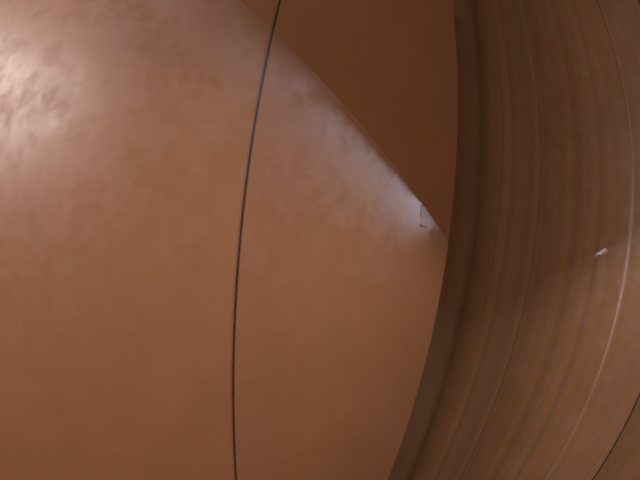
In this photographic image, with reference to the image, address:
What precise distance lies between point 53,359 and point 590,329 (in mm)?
1148

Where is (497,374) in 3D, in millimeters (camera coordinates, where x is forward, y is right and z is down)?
(736, 545, 413)

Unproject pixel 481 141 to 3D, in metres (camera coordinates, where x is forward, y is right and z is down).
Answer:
(0.861, 0.543, -0.331)

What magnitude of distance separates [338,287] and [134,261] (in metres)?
0.365

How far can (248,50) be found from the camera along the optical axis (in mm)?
431

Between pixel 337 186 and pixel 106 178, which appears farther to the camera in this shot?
pixel 337 186

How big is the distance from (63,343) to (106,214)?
24.0 cm

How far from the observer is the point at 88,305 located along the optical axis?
14.49 inches

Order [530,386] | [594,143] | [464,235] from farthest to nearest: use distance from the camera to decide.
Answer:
[464,235] → [530,386] → [594,143]

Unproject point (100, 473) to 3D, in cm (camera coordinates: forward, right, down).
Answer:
(37.1, -47.2, 50.2)

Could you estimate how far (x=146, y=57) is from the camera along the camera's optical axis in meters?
0.360

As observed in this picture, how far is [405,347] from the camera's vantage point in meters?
0.664

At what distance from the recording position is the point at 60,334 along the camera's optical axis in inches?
13.58

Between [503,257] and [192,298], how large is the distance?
830 millimetres

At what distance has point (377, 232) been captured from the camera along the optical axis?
585 millimetres

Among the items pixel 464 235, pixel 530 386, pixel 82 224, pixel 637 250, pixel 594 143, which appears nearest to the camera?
pixel 82 224

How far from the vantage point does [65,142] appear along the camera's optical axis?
12.75 inches

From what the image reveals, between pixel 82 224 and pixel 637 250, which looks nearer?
pixel 82 224

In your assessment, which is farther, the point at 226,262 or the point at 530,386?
the point at 530,386

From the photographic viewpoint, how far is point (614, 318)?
44.4cm

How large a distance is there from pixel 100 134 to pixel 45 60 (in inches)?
7.68

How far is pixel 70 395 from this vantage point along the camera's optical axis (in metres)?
0.352

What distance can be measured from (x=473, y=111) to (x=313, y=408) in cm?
98.2
